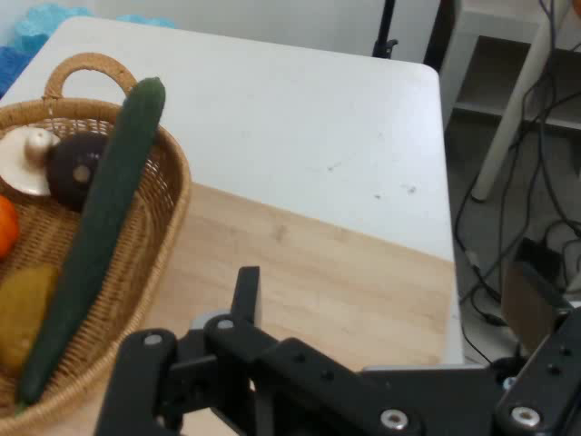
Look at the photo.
- Distance from the spot at 244,172 to the spot at 386,21? Answer in cm.
= 49.3
- Can you see whether the spot at 105,44 or the spot at 61,282 is farther from the camera?
= spot at 105,44
- Point to the board.
= 337,282
- What is the distance between the spot at 226,31 and the basket @ 154,236, measured point to point? Answer in cm.
= 79.1
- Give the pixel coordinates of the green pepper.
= No green pepper in view.
